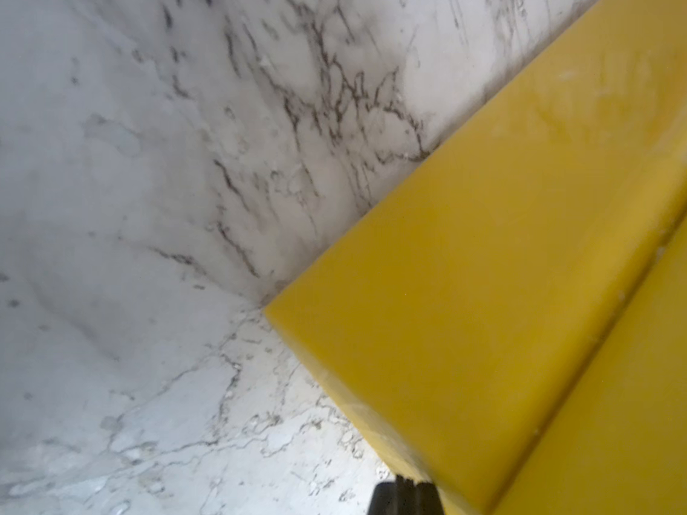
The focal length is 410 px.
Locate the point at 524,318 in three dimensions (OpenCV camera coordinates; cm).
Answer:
(3.5, 1.1, 7.4)

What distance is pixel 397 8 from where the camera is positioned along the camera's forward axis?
11.4cm

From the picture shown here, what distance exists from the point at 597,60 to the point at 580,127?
39 mm

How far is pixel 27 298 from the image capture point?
0.086 metres

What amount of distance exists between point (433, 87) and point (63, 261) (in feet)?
0.351

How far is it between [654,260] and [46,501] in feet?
0.457

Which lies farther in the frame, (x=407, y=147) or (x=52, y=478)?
(x=407, y=147)

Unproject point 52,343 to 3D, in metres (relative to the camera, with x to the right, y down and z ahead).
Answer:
(-0.058, 0.016, 0.091)

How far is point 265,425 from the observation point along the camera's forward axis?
12.6 cm

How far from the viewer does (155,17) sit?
0.280 feet

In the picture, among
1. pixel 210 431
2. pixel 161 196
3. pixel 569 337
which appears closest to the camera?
pixel 569 337

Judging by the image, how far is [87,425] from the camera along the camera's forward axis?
0.098 meters

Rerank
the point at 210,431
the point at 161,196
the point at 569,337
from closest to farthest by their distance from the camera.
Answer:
the point at 569,337, the point at 161,196, the point at 210,431

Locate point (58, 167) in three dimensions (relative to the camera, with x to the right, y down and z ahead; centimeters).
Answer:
(-5.2, -1.6, 8.4)

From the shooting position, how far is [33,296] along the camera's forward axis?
8.7cm

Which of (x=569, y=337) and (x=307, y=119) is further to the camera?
(x=307, y=119)

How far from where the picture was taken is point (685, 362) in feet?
0.201

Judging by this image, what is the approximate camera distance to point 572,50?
0.138m

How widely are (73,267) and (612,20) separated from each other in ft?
0.592

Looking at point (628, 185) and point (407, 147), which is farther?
point (407, 147)

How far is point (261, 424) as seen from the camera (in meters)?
0.125

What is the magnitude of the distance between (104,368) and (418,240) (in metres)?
0.077

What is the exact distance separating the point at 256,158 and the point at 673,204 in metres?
0.095
